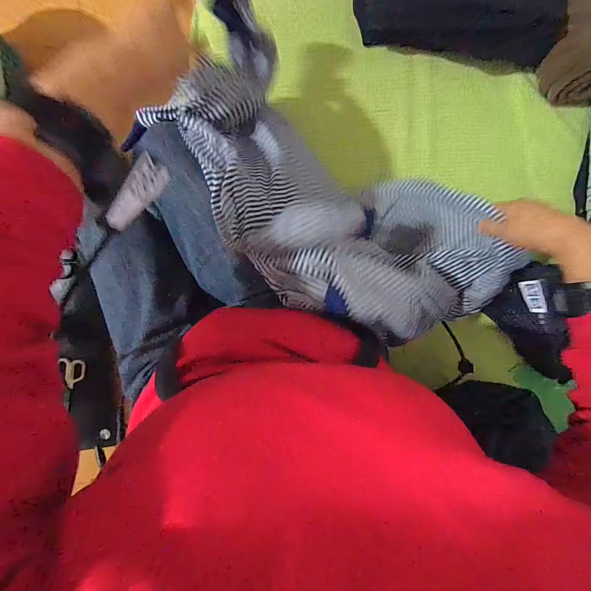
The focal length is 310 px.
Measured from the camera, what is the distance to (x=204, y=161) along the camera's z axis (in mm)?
365

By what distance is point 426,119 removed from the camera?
48.9 cm

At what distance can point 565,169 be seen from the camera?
488 millimetres

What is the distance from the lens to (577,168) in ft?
1.612

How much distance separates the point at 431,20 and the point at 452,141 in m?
0.181

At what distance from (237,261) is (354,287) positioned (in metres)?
0.155

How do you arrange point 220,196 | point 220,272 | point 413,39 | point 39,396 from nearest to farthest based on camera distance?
point 39,396 → point 220,196 → point 220,272 → point 413,39

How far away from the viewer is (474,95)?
1.600ft

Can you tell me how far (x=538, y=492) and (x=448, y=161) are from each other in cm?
47.6

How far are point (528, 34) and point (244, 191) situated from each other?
50.0 centimetres

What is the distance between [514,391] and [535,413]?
0.111 feet

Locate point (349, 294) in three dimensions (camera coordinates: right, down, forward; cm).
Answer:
(5.6, -0.3, 31.6)

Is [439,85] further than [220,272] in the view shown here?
Yes

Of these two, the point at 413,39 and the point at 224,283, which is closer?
the point at 224,283

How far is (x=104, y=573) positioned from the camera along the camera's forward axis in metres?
0.119

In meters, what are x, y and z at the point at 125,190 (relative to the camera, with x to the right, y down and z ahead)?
(-0.132, -0.083, 0.236)

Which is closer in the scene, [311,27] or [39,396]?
[39,396]

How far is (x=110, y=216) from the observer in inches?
9.23

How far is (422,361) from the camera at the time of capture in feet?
1.792

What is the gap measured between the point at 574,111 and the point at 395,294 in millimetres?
500

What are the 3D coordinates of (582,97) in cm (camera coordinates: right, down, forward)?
(47.5, -32.9, 47.4)

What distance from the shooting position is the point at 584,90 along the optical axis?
0.464 m

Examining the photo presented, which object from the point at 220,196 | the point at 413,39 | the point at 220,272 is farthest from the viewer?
the point at 413,39
